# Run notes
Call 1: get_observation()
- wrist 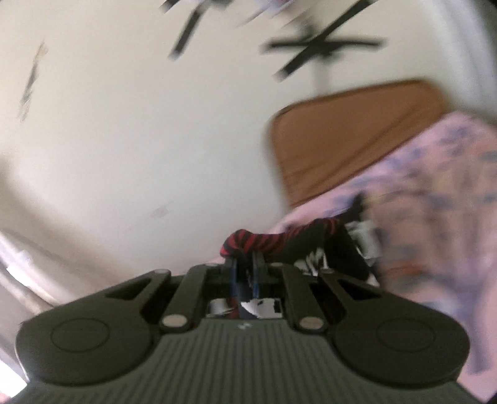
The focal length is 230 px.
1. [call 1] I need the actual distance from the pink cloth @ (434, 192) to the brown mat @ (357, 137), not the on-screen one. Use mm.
201 millimeters.
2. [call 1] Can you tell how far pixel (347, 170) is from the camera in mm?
414 millimeters.
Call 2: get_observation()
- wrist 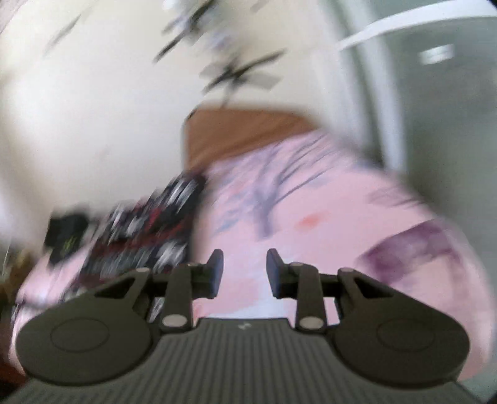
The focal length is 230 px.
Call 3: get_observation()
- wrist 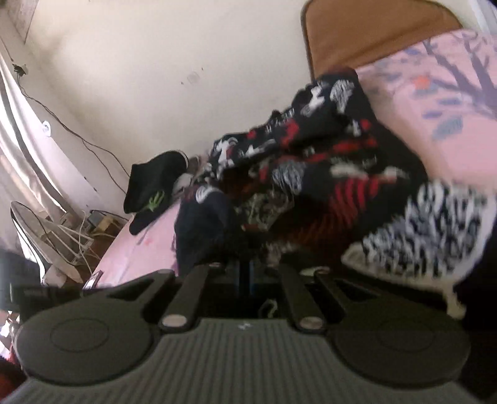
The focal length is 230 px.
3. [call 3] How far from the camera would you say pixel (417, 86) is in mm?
229 millimeters.
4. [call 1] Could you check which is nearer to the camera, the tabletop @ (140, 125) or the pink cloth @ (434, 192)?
The pink cloth.
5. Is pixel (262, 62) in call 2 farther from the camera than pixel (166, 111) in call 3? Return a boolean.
False
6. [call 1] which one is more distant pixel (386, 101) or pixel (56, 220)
Pixel (56, 220).
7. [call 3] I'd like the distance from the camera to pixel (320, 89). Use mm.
336 millimeters.
